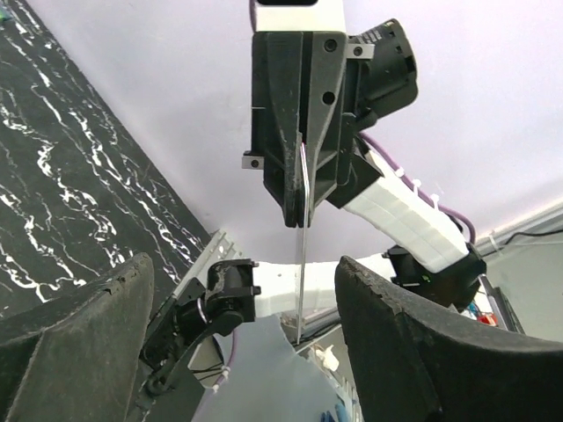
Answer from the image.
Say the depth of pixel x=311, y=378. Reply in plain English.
About 33.1 inches.

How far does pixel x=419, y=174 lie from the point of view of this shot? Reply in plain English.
Around 28.5 inches.

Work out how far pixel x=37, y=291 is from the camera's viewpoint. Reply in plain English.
Around 16.0 inches.

